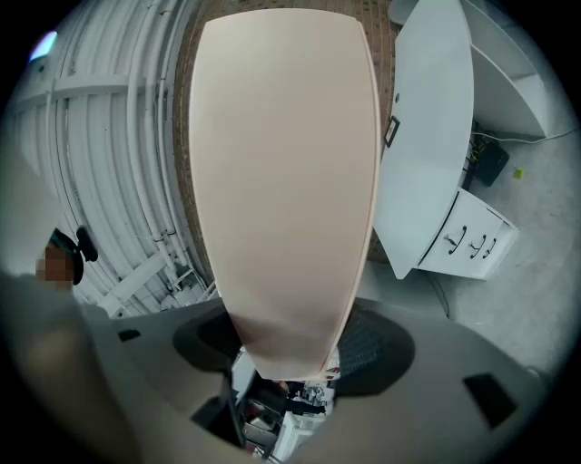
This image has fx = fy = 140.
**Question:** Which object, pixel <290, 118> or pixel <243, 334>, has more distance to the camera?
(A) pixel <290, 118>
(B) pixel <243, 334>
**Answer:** (B) pixel <243, 334>

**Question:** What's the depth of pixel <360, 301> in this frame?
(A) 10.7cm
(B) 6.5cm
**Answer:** (B) 6.5cm

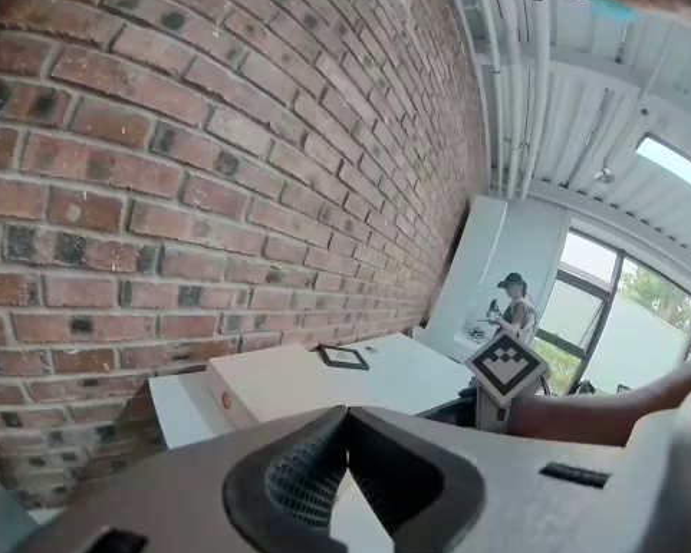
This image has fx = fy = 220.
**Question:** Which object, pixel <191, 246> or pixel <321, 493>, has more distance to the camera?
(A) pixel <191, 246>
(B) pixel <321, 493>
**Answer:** (A) pixel <191, 246>

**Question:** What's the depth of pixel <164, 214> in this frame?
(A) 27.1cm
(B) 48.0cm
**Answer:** (A) 27.1cm

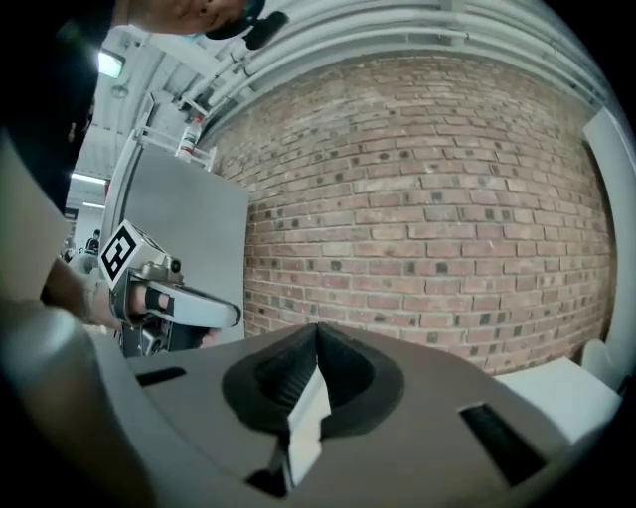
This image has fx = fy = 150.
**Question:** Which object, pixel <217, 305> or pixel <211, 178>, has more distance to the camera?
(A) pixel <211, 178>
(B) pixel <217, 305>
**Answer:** (A) pixel <211, 178>

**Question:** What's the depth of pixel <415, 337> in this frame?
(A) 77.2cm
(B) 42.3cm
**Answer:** (B) 42.3cm

